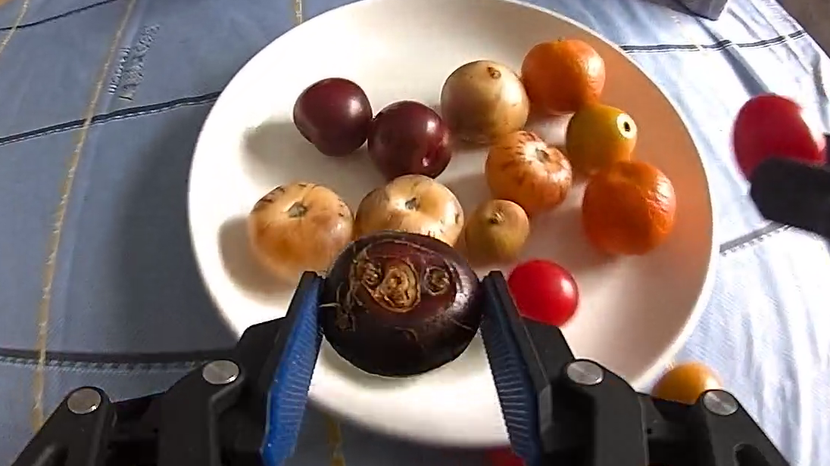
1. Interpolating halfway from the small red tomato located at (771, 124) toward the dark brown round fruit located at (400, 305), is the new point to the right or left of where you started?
Left.
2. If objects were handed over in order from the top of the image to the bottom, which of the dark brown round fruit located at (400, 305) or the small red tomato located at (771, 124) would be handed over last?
The dark brown round fruit.
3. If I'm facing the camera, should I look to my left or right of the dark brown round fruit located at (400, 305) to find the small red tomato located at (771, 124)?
Left.
